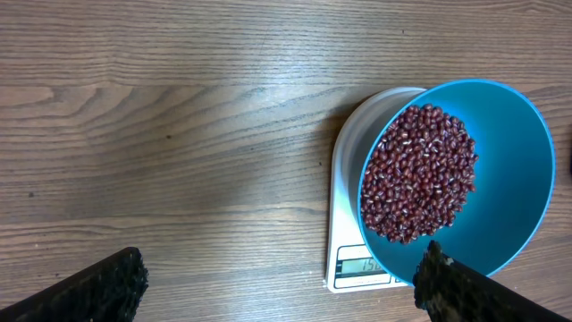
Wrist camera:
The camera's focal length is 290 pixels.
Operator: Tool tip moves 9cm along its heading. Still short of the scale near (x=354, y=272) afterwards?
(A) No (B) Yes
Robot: B
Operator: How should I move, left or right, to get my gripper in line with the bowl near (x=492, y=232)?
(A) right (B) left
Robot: A
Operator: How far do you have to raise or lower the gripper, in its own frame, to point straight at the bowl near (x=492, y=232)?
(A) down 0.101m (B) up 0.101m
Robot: A
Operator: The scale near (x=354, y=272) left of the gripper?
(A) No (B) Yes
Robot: A
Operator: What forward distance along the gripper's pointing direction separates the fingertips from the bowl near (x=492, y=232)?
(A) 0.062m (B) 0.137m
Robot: B
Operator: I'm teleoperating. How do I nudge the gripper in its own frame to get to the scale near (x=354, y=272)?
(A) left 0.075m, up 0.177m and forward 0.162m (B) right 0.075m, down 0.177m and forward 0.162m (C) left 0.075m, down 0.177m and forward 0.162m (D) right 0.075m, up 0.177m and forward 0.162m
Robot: B
